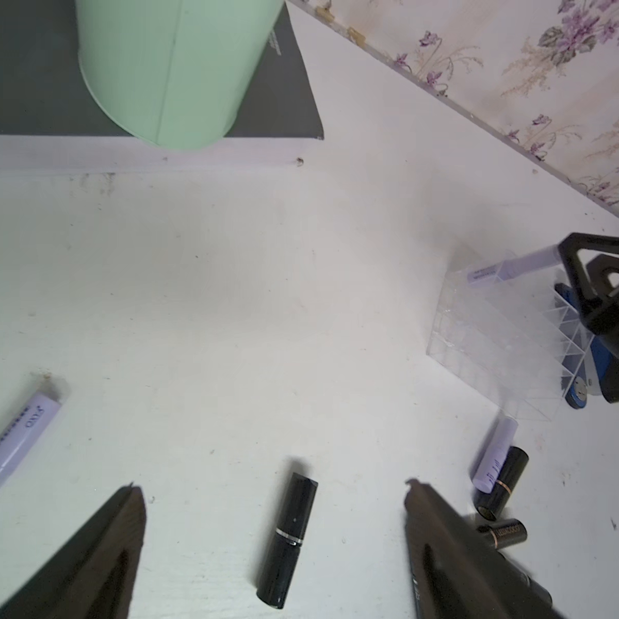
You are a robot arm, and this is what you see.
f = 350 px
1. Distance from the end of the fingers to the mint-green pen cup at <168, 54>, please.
190 mm
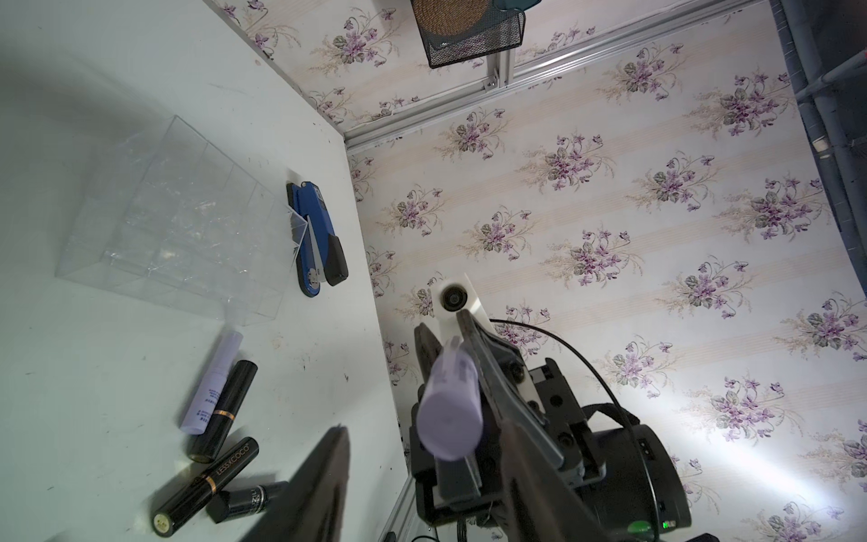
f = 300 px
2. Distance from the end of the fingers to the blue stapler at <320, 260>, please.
371 mm
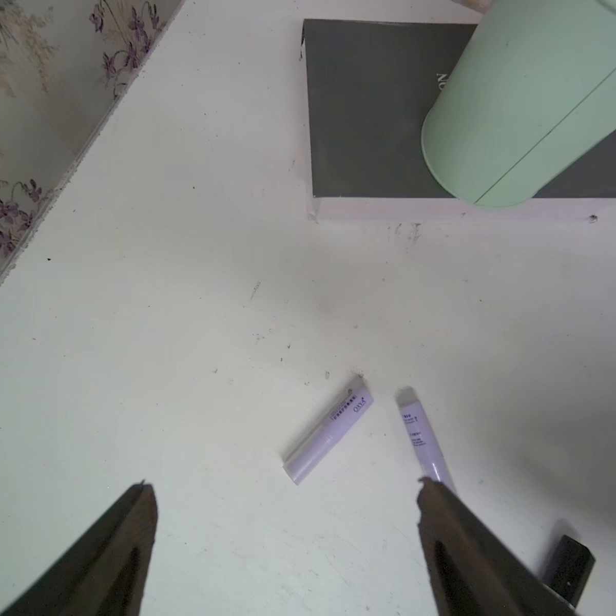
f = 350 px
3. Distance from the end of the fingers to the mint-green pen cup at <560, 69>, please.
220 mm
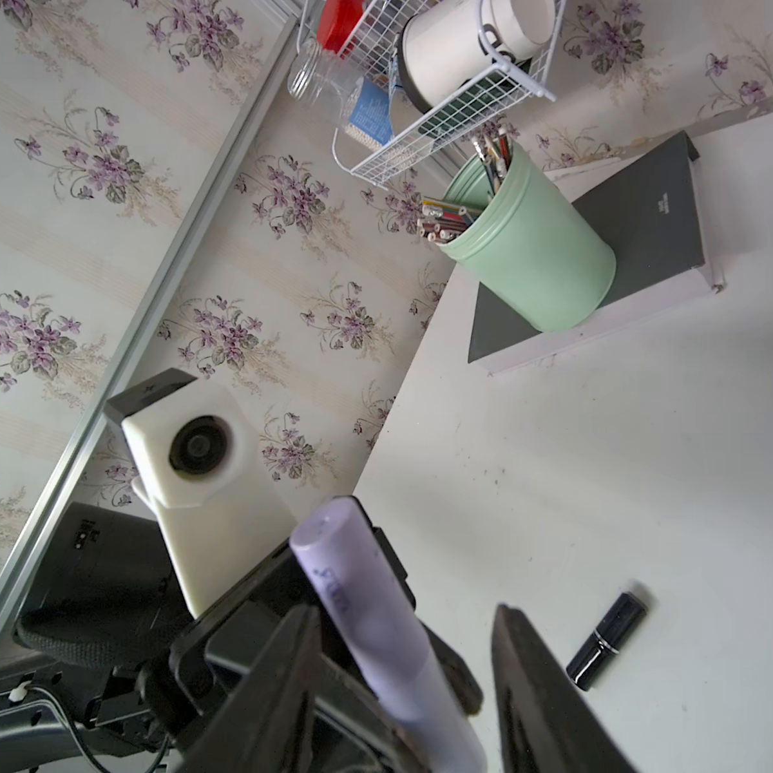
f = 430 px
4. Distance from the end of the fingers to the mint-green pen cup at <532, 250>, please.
352 mm
